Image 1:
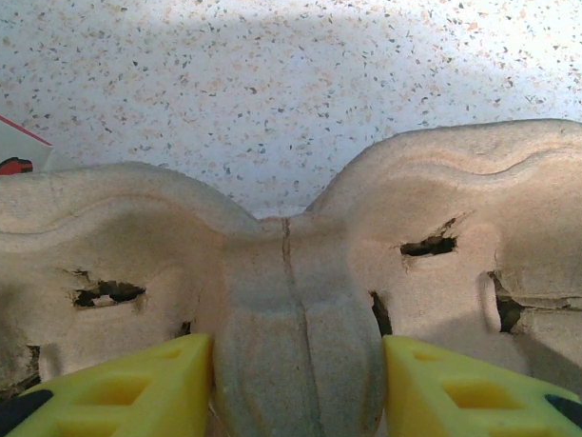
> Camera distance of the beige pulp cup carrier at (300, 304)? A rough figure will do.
About 85mm.
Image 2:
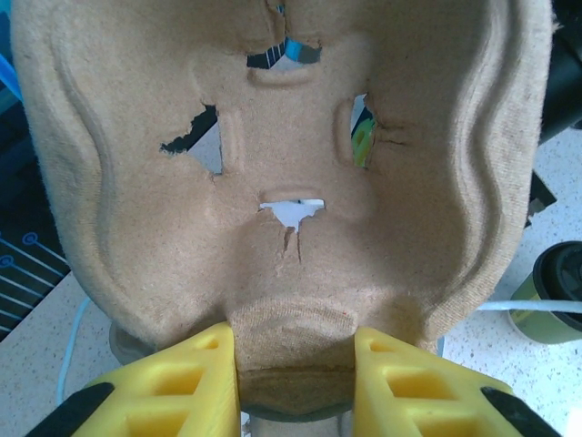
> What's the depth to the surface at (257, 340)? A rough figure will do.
About 85mm.
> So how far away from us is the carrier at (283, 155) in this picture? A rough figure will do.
About 118mm.
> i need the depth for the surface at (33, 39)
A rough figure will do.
About 65mm.
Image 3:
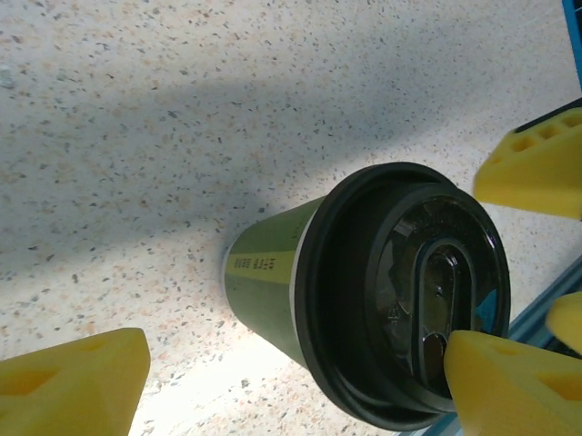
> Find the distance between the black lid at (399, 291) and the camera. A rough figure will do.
About 105mm.
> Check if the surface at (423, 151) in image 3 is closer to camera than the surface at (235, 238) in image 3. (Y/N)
N.
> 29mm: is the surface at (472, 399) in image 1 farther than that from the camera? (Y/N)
Y.
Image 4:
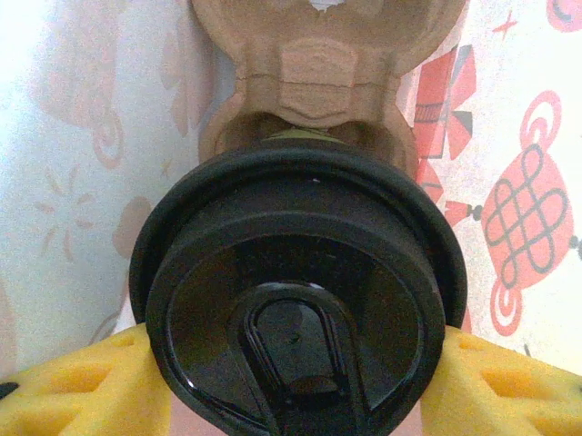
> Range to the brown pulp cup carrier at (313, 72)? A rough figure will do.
About 148mm.
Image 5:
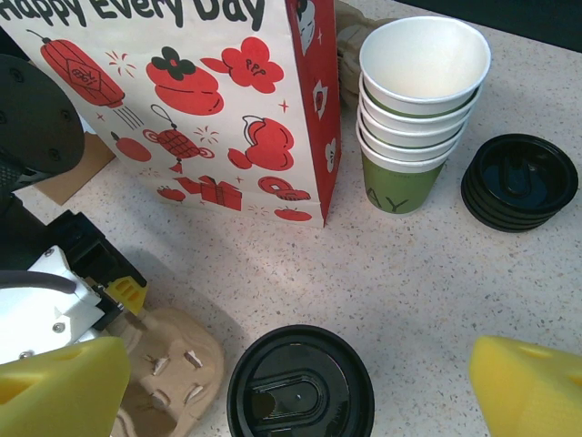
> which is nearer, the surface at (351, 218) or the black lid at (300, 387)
The black lid at (300, 387).
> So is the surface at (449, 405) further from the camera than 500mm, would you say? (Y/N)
N.
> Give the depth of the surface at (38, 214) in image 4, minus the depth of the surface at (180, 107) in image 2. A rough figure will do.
-34mm.
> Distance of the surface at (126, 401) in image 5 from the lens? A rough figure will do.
About 303mm.
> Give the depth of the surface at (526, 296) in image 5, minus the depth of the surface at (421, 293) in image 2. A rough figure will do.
241mm.
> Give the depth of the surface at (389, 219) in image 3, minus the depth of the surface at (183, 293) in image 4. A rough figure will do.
24mm.
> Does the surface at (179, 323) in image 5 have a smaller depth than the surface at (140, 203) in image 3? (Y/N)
N.
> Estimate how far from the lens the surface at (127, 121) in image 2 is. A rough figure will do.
About 84mm.
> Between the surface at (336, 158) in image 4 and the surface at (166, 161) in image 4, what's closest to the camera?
The surface at (336, 158) in image 4.
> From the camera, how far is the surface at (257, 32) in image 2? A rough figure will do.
About 95mm.
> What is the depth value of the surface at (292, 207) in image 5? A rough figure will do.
About 365mm.
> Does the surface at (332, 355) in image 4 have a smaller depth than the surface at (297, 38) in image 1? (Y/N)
Y.
